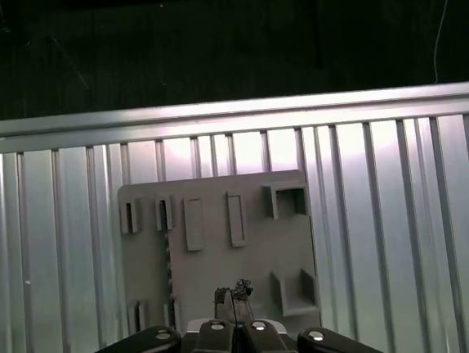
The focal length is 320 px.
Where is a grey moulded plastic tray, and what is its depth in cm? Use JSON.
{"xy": [201, 234], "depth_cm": 34.6}
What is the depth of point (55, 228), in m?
0.36
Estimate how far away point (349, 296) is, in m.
0.36
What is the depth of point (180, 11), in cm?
120.9
